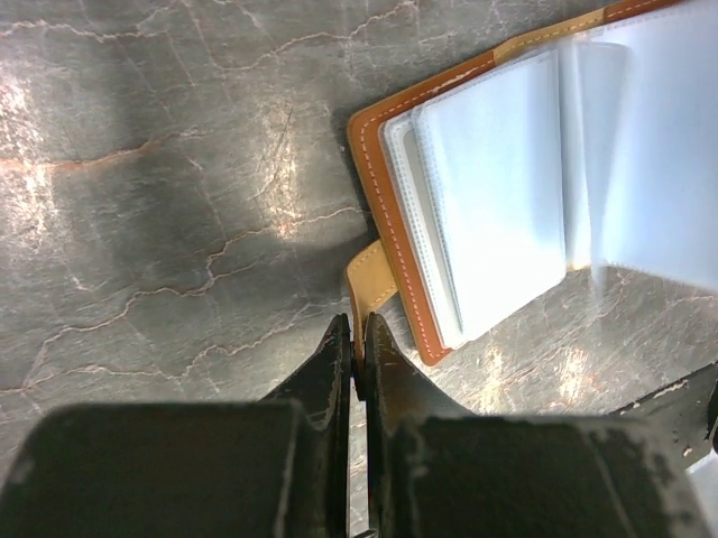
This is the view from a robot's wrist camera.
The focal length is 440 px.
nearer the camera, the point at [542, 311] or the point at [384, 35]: point at [384, 35]
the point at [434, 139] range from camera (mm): 136
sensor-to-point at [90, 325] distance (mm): 119
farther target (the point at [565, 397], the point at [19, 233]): point at [565, 397]
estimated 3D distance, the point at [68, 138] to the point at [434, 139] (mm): 98
